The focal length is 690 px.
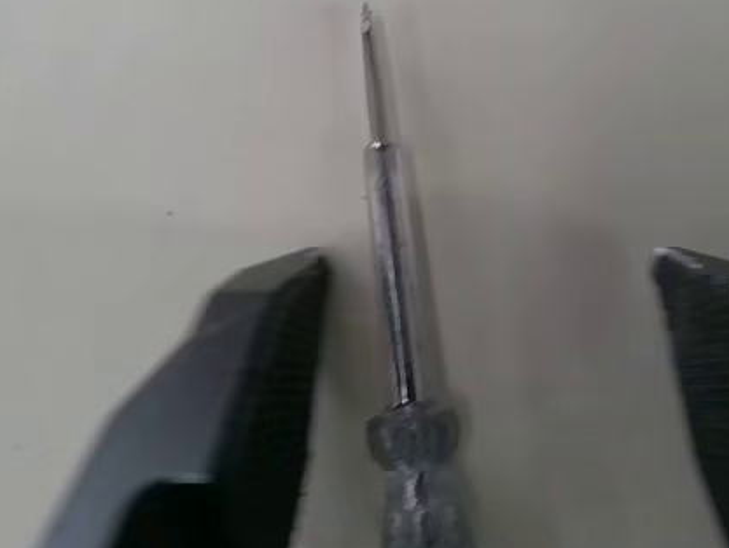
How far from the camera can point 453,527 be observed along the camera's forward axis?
97 mm

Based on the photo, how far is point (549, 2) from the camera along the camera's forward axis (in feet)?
0.36

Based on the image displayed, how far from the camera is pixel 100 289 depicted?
10.5 cm

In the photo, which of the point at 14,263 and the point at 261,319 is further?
the point at 14,263

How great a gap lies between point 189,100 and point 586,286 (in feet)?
0.22

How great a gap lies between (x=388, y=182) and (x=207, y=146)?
2.9 cm

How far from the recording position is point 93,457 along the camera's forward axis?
0.221ft

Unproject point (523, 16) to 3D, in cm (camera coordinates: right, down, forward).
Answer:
(2.6, -4.3, 10.9)

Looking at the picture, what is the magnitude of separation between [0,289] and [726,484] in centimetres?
10.2

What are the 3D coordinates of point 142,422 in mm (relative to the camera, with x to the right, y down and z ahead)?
(-21, 14, 69)

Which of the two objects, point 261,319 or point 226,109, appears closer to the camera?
point 261,319

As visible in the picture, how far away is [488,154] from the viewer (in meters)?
0.11

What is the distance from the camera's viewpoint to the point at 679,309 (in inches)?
3.77

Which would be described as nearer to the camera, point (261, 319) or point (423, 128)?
point (261, 319)

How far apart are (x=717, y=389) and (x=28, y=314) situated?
0.312ft

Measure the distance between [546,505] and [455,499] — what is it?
0.042 feet

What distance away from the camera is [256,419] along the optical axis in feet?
0.23

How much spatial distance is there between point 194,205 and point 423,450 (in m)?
0.05

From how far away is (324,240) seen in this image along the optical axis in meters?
0.10

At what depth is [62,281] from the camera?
0.10 metres

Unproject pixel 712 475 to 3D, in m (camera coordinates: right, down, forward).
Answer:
(0.044, 0.025, 0.084)
